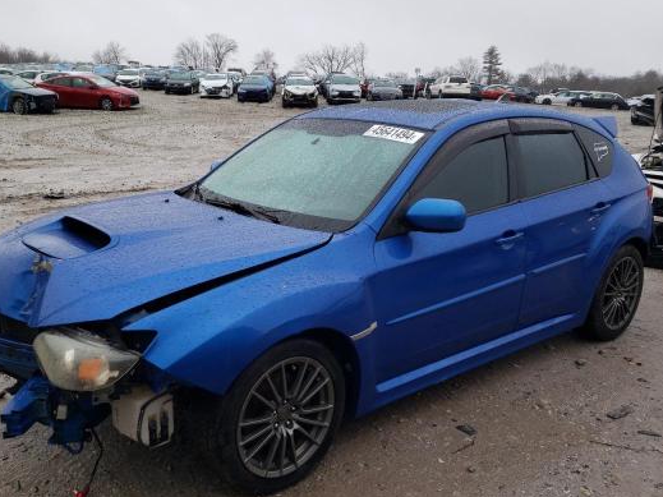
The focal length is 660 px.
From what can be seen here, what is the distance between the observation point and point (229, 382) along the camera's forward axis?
103 inches

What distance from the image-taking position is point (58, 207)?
898 cm

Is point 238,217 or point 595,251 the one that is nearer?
point 238,217

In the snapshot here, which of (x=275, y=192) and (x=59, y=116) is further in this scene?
(x=59, y=116)

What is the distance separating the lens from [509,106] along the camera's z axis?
167 inches

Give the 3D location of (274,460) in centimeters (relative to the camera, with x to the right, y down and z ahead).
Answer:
(-26, 95, 297)

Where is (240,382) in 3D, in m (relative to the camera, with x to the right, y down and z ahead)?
(-0.37, 0.54, 2.68)

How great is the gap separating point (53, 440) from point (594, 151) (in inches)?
151

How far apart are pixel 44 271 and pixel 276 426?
121 cm

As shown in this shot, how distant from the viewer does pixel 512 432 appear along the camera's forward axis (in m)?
3.61

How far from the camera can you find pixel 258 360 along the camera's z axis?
2.71 m

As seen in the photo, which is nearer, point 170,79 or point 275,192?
point 275,192

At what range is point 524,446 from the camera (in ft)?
11.4

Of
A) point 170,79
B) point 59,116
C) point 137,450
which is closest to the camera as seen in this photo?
point 137,450

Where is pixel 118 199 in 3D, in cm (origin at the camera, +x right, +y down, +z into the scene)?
(-130, -30, 401)

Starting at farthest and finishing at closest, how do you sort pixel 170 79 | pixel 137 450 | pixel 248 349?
1. pixel 170 79
2. pixel 137 450
3. pixel 248 349

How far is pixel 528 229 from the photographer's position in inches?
153

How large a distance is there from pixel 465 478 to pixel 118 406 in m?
1.65

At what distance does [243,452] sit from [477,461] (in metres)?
1.22

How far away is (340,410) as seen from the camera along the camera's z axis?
10.3 ft

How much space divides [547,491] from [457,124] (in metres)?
1.95

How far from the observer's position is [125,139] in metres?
17.9

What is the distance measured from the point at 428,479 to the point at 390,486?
20cm
